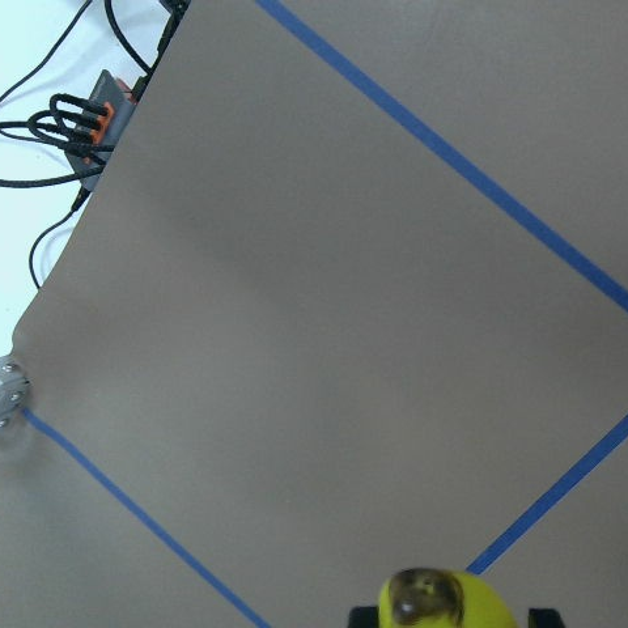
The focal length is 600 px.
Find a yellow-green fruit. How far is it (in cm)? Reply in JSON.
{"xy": [423, 598], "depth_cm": 14.4}
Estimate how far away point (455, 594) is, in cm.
14.6
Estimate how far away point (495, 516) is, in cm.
42.1
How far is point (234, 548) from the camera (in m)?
0.49
